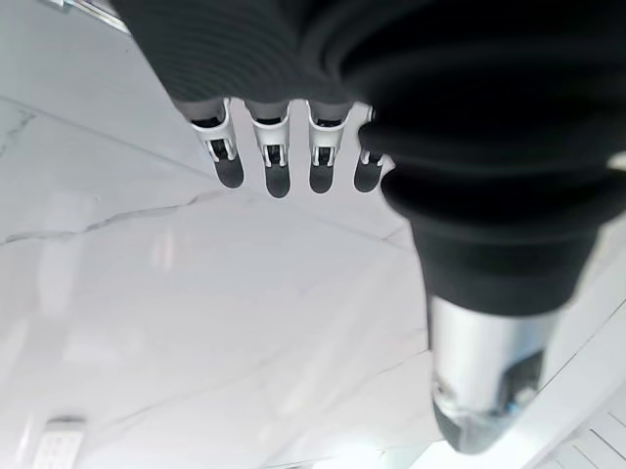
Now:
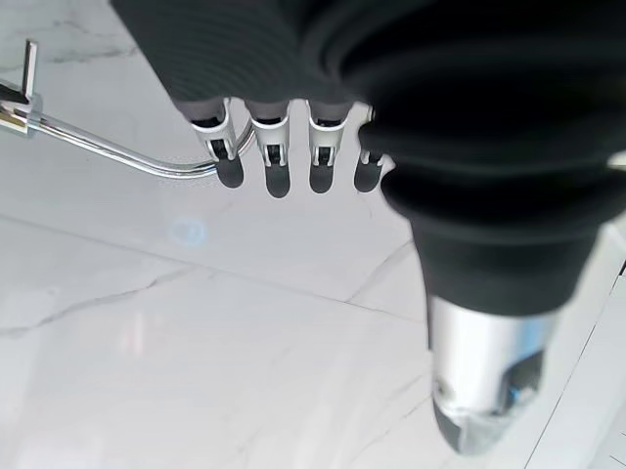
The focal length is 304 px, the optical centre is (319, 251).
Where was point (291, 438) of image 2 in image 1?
[311, 356]
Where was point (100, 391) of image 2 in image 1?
[143, 297]
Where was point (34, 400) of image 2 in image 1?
[83, 299]
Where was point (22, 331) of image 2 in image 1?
[69, 235]
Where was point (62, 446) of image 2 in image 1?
[109, 341]
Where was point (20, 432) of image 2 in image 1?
[70, 326]
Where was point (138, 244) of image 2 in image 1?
[178, 158]
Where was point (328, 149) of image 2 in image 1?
on the gripper
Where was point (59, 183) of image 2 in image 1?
[96, 79]
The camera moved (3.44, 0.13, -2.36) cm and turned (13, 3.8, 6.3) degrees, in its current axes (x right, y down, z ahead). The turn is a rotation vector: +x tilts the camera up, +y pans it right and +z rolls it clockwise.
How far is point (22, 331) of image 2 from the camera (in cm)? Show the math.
In image 1: (69, 235)
Lens distortion: small
Corrected for the turn = (69, 235) rotated by (-13, -3.8, -6.3) degrees = (30, 337)
Parallax in x = 30 - 22 = 8 px, too small to triangulate
Estimated depth: about 40.8 cm
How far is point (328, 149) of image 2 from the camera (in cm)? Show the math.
In image 1: it moves with the camera, so can't triangulate
Estimated depth: about 16.4 cm
